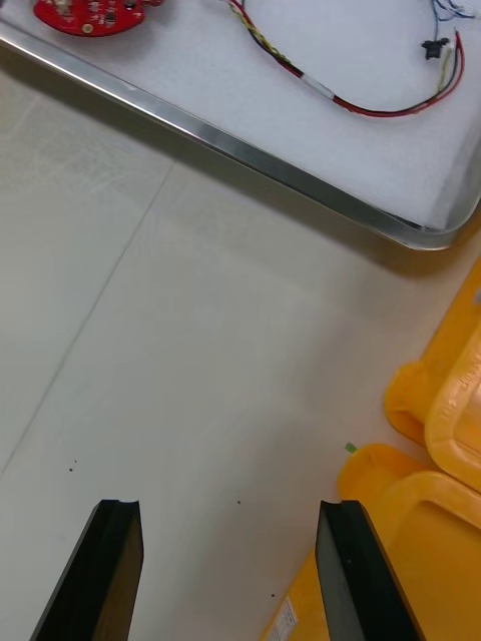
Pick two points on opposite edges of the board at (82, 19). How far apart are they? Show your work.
Physical size ≈ 6.2 cm
Edge pixels: (38, 19), (143, 19)
Size in pixels = 143 - 38 = 105 px
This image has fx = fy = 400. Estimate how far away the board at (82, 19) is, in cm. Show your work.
Distance = focal length · physical size / size in pixels = 400 · 6.2 / 105 = 23.6 cm
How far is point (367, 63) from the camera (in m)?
0.255
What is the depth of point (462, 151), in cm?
25.9
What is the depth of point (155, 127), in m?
0.247
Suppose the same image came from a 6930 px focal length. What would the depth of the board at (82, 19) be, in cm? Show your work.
Distance = focal length · physical size / size in pixels = 6930 · 6.2 / 105 = 409.2 cm
